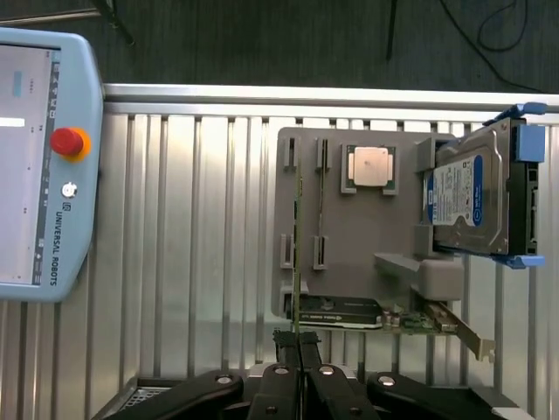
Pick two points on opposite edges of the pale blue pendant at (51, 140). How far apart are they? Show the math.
True span ≈ 29.4 cm
Edge pixels: (51, 31), (51, 301)
Apparent span = 301 - 31 = 270 px
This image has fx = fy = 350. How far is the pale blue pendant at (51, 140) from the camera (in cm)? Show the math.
Distance from the camera = focal length * true span / apparent span = 350 * 29.4 / 270 = 38.1 cm
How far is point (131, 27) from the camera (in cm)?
125.0
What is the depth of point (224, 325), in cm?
39.8
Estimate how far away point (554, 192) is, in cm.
40.3
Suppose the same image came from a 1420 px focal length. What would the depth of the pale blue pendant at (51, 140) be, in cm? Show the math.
Distance from the camera = focal length * true span / apparent span = 1420 * 29.4 / 270 = 154.6 cm
